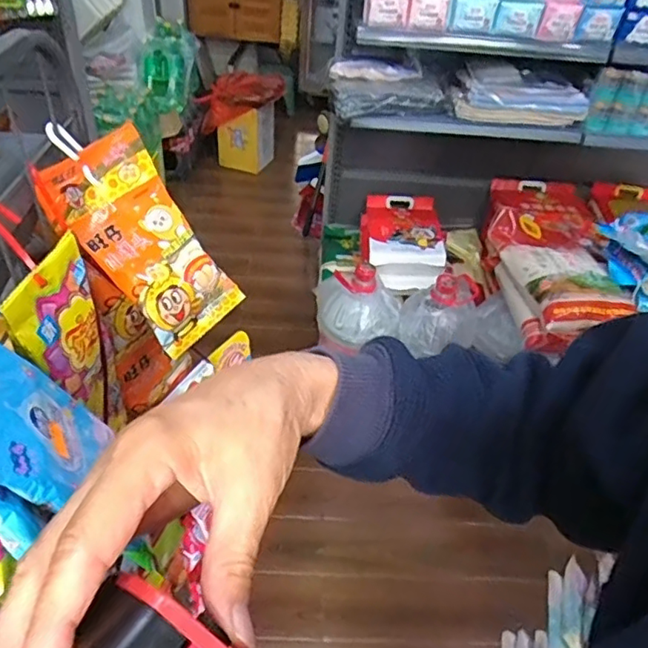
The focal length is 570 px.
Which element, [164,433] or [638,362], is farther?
[638,362]

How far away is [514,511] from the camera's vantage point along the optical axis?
0.361 meters

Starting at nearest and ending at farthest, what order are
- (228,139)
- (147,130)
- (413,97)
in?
(413,97) < (147,130) < (228,139)

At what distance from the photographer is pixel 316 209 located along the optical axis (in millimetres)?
2306

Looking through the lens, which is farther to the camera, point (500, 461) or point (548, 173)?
point (548, 173)

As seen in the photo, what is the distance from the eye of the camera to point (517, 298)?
1.444 meters

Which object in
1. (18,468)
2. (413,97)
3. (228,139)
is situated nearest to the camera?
(18,468)

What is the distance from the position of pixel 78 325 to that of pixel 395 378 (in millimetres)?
199

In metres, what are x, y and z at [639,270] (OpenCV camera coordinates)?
(0.815, -0.139, 1.471)

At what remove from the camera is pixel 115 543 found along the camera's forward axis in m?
0.192

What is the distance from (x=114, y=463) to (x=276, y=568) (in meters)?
1.253

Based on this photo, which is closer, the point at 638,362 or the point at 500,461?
the point at 638,362

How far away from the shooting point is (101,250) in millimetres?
384

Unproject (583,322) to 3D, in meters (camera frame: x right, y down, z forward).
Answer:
(0.585, -0.004, 1.282)

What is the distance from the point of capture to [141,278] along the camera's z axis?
1.284 feet

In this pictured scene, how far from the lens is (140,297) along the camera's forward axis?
1.289 ft

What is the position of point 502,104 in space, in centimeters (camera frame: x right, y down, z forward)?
(47.6, -58.7, 151.9)

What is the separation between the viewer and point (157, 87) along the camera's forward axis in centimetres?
227.3

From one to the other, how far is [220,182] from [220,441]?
2532 mm

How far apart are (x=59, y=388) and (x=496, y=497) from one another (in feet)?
0.884

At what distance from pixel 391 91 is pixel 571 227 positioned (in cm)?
69.1

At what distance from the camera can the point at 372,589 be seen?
134.0 cm

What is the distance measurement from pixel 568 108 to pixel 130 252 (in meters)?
1.454
